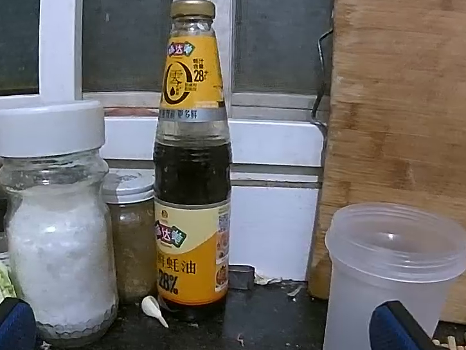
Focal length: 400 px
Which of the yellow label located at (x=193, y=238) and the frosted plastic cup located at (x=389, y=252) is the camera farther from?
The yellow label lies farther out.
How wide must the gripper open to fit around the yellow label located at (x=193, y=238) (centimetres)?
I'd put it at 5.4 centimetres.
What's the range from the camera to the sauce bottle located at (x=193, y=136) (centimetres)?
Looks like 27.0 centimetres.
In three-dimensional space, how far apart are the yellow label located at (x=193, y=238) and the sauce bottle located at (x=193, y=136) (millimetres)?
The distance is about 72 millimetres.
